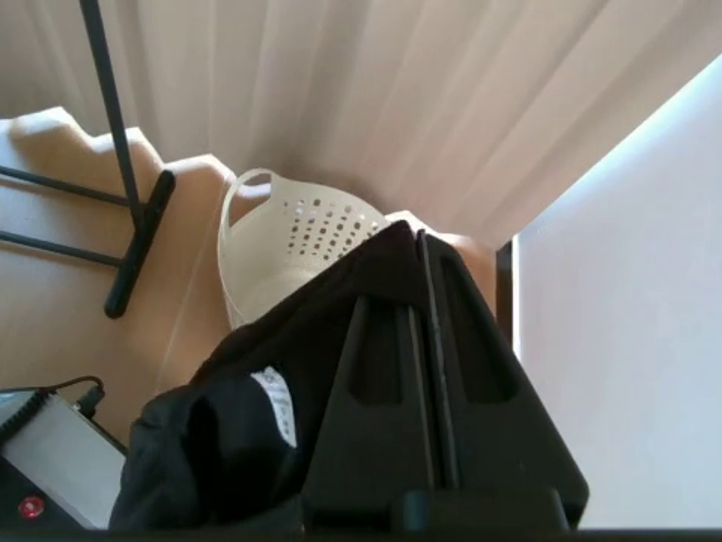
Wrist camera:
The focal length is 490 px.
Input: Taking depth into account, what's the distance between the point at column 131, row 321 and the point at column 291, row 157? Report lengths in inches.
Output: 21.1
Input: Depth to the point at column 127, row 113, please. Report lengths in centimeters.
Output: 111.5
